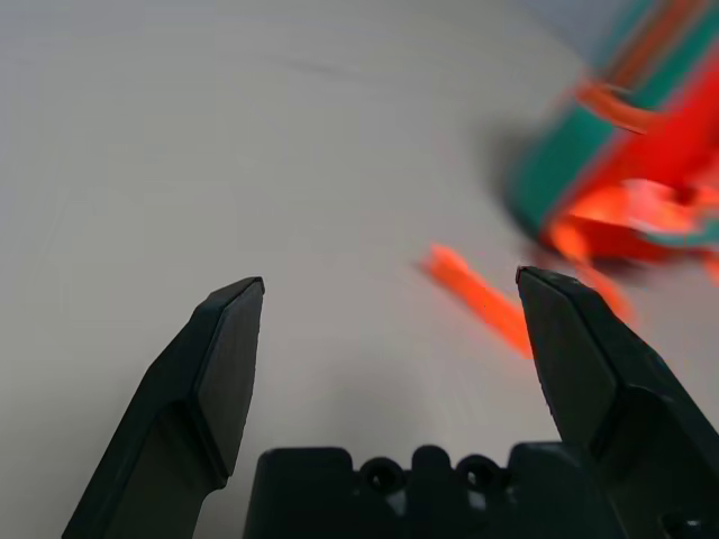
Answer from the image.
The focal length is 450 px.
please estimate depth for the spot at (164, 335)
about 7 in

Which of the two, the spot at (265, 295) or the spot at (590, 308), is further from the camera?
the spot at (265, 295)

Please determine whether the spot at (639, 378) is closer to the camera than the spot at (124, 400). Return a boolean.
true

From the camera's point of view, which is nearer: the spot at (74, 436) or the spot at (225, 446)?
the spot at (225, 446)

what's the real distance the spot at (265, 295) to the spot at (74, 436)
about 4 in

